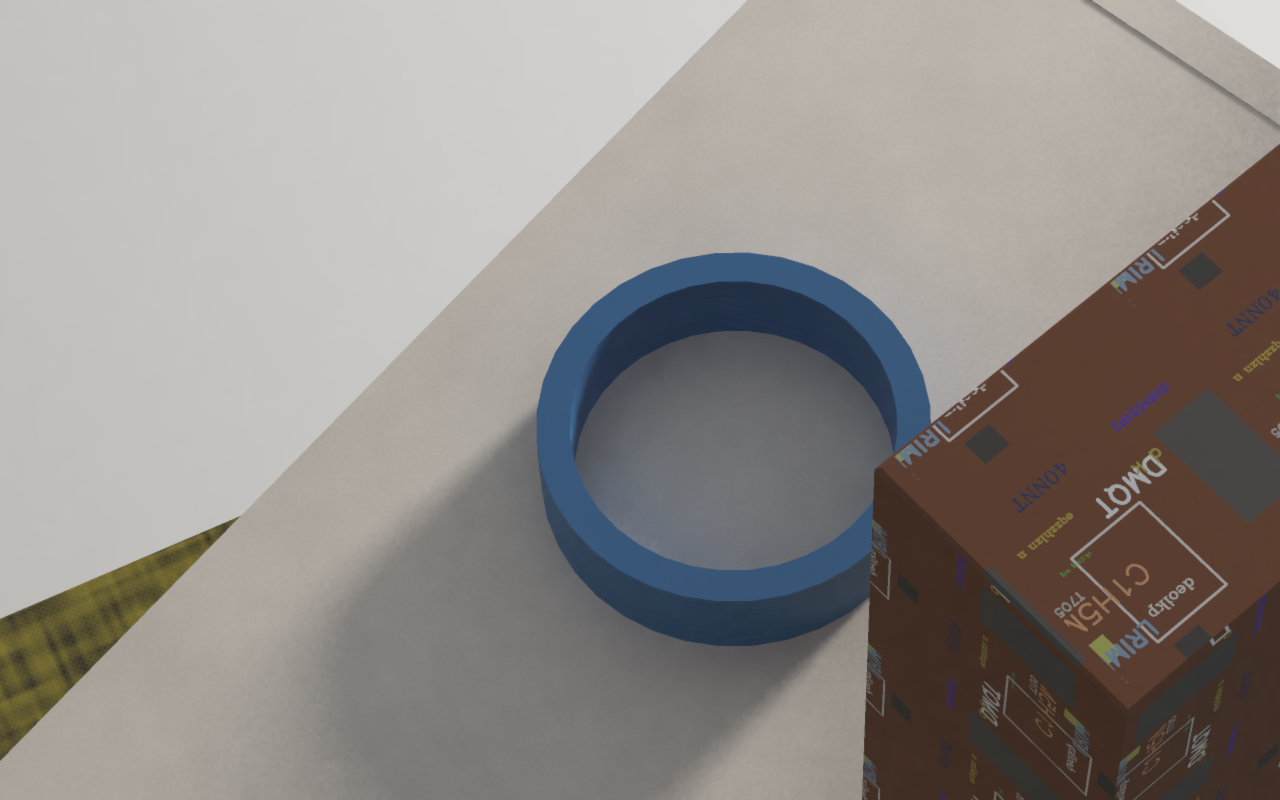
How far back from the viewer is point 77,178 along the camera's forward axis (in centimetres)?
230.0

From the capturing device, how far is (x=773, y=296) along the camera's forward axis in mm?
1034

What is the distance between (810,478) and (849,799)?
3.25 inches

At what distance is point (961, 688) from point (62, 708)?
259 millimetres

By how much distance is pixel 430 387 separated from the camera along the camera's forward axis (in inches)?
41.18

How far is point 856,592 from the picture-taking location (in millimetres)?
1008

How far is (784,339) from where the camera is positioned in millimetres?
1049

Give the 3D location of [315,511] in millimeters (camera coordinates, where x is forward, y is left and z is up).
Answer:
(1031, 77, -26)

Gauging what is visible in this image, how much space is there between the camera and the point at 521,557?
1024 millimetres

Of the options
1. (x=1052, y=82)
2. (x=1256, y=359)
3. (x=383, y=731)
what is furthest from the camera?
(x=1052, y=82)

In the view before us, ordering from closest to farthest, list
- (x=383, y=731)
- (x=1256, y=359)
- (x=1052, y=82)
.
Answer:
(x=1256, y=359)
(x=383, y=731)
(x=1052, y=82)

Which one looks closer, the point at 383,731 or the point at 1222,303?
the point at 1222,303

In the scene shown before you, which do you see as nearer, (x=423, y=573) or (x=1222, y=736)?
(x=1222, y=736)

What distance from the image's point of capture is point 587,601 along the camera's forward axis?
3.339 ft

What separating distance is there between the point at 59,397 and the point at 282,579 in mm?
1235

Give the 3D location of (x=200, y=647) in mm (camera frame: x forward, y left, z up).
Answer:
(1015, 102, -58)

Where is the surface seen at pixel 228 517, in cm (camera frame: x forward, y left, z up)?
(220.2, 20.8, -5.9)

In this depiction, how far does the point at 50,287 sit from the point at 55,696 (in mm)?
918

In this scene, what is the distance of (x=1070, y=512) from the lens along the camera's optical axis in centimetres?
79.6

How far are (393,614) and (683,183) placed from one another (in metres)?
0.135

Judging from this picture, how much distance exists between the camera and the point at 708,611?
3.267 feet

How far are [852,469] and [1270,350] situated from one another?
233 mm

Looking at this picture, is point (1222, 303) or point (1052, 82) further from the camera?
point (1052, 82)
